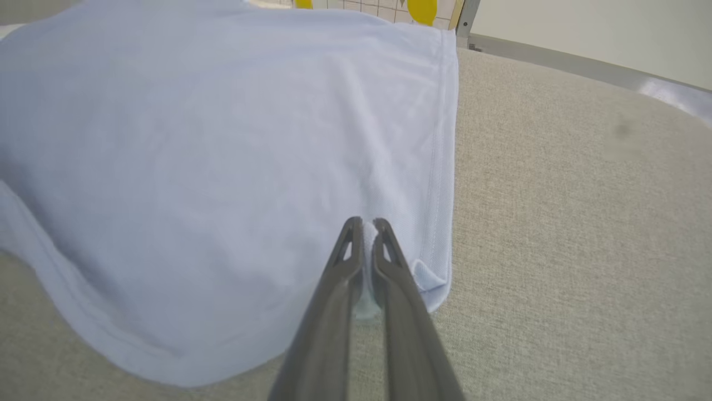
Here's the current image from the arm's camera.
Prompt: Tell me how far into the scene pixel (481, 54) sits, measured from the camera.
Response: 323mm.

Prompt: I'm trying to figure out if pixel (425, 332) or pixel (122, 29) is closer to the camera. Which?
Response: Pixel (425, 332).

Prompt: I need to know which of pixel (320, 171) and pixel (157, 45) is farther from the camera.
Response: Pixel (157, 45).

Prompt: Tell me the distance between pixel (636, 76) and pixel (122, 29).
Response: 1259mm.

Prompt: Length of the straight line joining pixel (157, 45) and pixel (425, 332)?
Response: 345mm.

